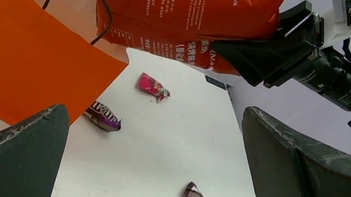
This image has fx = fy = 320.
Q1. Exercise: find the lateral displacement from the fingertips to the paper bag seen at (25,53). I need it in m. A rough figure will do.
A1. 0.20 left

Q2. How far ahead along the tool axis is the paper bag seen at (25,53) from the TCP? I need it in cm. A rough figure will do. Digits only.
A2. 23

